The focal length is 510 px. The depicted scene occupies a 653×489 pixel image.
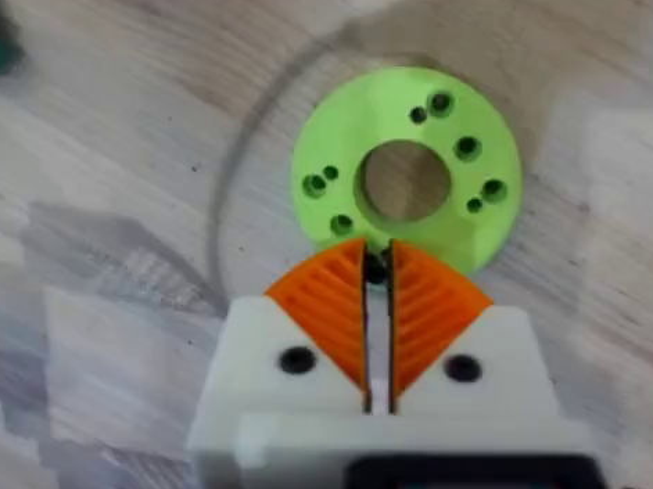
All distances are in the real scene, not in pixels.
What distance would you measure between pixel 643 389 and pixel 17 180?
1.014ft

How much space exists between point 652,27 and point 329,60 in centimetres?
12.3

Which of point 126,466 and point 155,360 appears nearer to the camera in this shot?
point 155,360

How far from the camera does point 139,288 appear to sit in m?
0.258

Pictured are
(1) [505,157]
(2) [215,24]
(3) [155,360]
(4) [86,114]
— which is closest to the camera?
(1) [505,157]

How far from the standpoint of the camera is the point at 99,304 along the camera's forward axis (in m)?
0.266

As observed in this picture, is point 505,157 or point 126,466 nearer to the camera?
point 505,157

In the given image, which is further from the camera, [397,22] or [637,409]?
[637,409]

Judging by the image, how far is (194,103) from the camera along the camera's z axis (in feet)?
0.728

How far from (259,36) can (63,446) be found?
0.253 meters

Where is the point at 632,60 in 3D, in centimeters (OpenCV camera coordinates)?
(11.6, -7.0, 18.3)

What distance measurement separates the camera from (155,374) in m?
0.273

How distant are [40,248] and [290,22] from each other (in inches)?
6.50

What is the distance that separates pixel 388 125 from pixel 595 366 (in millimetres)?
147

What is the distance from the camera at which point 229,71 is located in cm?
21.5

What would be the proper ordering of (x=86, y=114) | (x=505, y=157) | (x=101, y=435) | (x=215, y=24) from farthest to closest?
(x=101, y=435) → (x=86, y=114) → (x=215, y=24) → (x=505, y=157)

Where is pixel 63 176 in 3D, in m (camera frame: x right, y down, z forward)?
(-0.122, -0.032, 0.245)

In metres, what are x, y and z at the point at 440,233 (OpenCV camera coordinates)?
(0.045, -0.004, 0.196)

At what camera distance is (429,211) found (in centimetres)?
21.4

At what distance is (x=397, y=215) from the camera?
0.714 feet

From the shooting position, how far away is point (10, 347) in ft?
0.935

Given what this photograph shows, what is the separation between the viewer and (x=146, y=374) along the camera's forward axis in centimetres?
27.5
